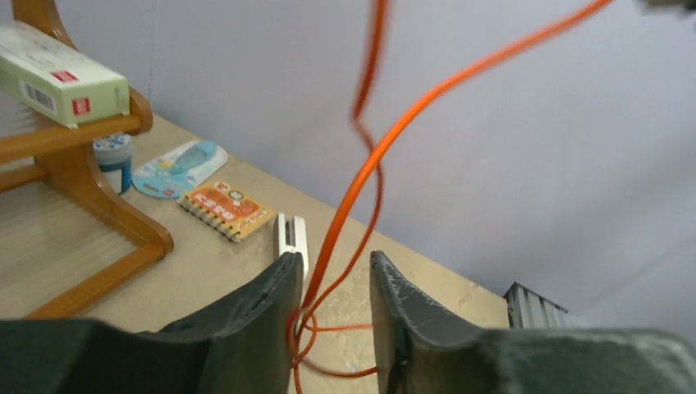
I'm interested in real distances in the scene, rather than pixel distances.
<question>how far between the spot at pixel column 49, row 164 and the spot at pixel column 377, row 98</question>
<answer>41.5cm</answer>
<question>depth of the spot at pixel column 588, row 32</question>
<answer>42.3cm</answer>
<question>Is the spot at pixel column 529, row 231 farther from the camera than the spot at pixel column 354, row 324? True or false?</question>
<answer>true</answer>
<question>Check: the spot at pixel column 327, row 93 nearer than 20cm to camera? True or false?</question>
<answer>false</answer>
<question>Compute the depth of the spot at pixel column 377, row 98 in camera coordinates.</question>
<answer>52.8cm</answer>
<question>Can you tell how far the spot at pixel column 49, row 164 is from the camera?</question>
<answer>39.0cm</answer>
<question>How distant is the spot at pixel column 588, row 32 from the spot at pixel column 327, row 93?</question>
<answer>35.0cm</answer>
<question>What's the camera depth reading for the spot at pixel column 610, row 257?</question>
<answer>53.8cm</answer>
